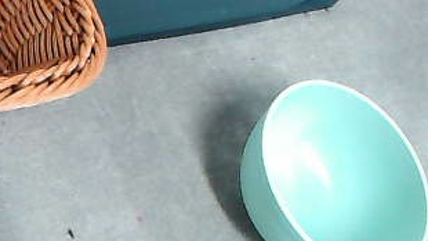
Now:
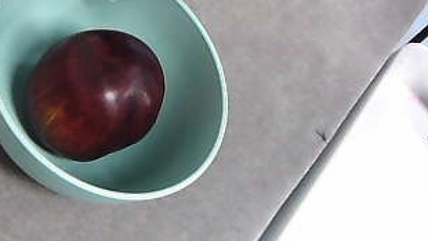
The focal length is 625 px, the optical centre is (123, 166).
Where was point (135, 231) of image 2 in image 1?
out of view
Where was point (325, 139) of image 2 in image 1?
out of view
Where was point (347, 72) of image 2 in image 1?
out of view
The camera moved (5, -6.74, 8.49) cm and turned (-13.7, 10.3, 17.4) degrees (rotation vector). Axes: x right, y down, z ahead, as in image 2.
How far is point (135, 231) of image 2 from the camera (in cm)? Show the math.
Same point in image 1: out of view, so can't triangulate
Depth by eye ≈ 32.1 cm
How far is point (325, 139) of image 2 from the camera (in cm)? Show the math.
Same point in image 1: out of view, so can't triangulate
Depth by eye ≈ 40.7 cm
